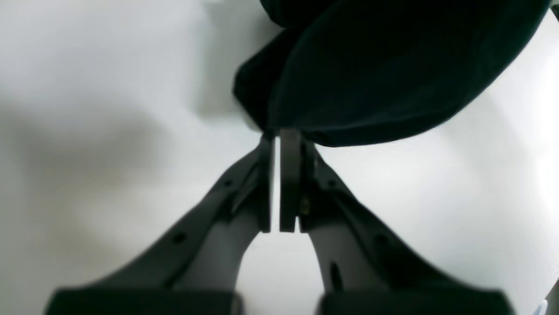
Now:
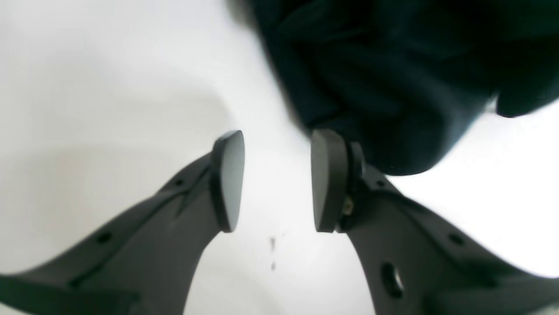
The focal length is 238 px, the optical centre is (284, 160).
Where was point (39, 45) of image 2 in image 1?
[32, 238]
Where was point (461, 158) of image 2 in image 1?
[385, 198]
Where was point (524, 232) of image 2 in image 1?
[477, 243]
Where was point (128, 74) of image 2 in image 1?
[91, 236]
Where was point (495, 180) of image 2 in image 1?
[428, 205]
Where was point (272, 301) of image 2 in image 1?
out of view
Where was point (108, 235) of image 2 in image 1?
on the gripper
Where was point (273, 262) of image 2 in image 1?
out of view
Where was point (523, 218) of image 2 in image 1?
[471, 229]
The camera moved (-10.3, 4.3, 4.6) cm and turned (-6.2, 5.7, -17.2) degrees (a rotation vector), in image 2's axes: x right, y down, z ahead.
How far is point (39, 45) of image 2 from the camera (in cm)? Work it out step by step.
Same point in image 1: (32, 238)
Lens distortion: too large to triangulate
Estimated depth ~ 13.3 cm
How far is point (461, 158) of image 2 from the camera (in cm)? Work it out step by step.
Same point in image 1: (385, 198)
Lens distortion: small
Corrected for the turn = (385, 198) rotated by (6.2, -5.7, 17.2) degrees = (346, 195)
Disparity in x = 346 - 461 = -115 px
Pixels from centre = 346 - 284 = 62 px
Depth = (focal length * move right - pixels from centre * move ahead) / disparity = (238 * (-10.3) - 62 * 4.6) / (-115) = (-2451.4 - 285.2) / (-115) = -2736.6 / (-115) = 23.8 cm
